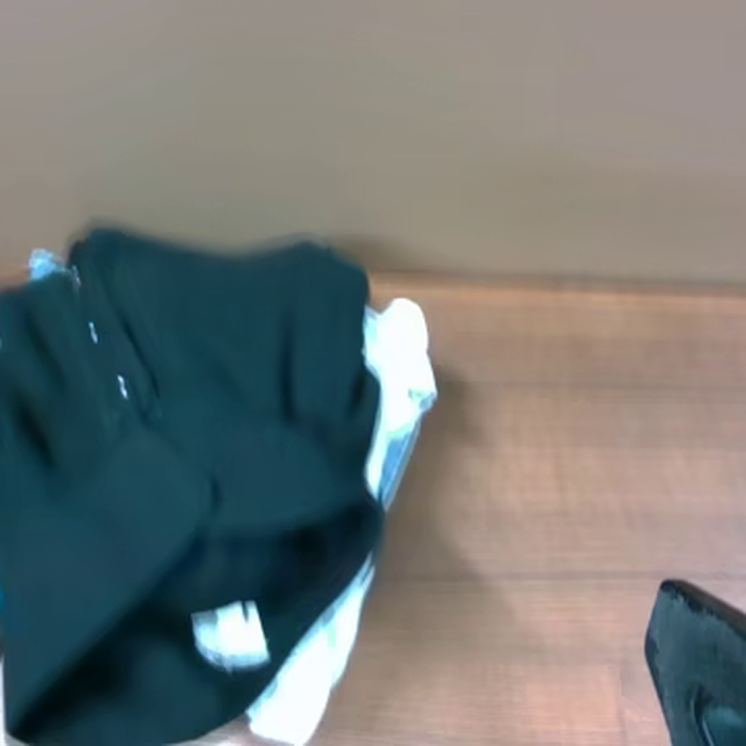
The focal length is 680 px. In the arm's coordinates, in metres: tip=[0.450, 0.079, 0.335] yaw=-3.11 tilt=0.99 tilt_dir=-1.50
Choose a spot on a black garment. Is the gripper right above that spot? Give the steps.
Black garment: pixel (173, 384)
Where the gripper would land: (356, 733)
Error right in the picture ≈ -0.083 m
Error up in the picture ≈ 0.138 m
Picture right, in the arm's axes = (cos(yaw), sin(yaw)) = (cos(-3.11), sin(-3.11)) = (-1.000, -0.032)
Picture up, in the arm's axes = (-sin(yaw), cos(yaw)) = (0.032, -1.000)
Move = error right · picture right + error up · picture up = -0.083 · (-1.000, -0.032) + 0.138 · (0.032, -1.000) = (0.087, -0.135) m
New position = tip + move = (0.450, 0.079) + (0.087, -0.135) = (0.537, -0.056) m
Length of the move = √(0.087² + (-0.135)²) = 0.161 m
Lined up (within 0.02 m)? 0.161 ≥ 0.02, so no
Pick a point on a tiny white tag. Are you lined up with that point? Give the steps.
Tiny white tag: pixel (228, 628)
Where the gripper would land: (356, 733)
Error right in the picture ≈ -0.054 m
Error up in the picture ≈ 0.035 m
Picture right, in the arm's axes = (cos(yaw), sin(yaw)) = (cos(-3.11), sin(-3.11)) = (-1.000, -0.032)
Picture up, in the arm's axes = (-sin(yaw), cos(yaw)) = (0.032, -1.000)
Move = error right · picture right + error up · picture up = -0.054 · (-1.000, -0.032) + 0.035 · (0.032, -1.000) = (0.055, -0.033) m
New position = tip + move = (0.450, 0.079) + (0.055, -0.033) = (0.505, 0.046) m
Length of the move = √(0.055² + (-0.033)²) = 0.064 m
Lined up (within 0.02 m)? 0.064 ≥ 0.02, so no
